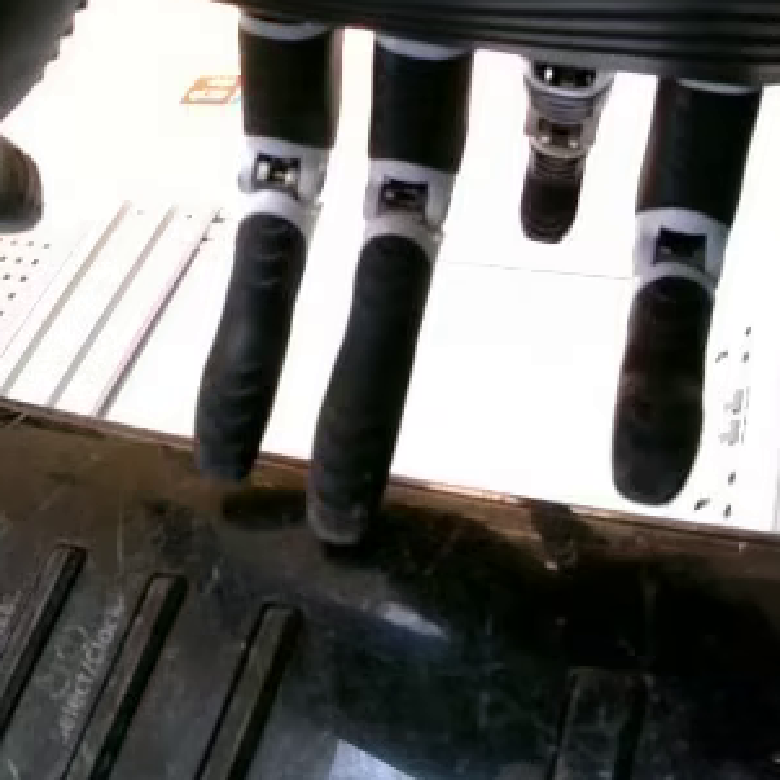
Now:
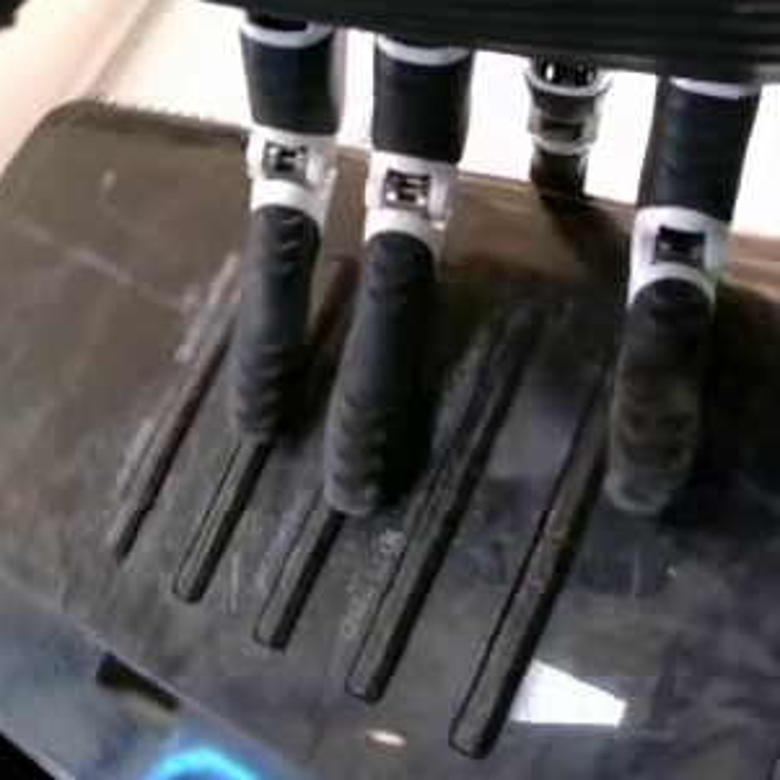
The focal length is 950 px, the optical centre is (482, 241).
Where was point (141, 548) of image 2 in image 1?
out of view
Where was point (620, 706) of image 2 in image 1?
out of view
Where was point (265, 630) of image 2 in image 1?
out of view
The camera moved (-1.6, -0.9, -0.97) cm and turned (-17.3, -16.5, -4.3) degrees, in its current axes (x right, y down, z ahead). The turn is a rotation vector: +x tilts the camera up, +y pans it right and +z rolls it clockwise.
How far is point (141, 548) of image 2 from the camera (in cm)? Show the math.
Same point in image 1: out of view, so can't triangulate
Estimated depth ≈ 15.6 cm
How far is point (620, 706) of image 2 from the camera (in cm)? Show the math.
Same point in image 1: out of view, so can't triangulate
Estimated depth ≈ 11.9 cm
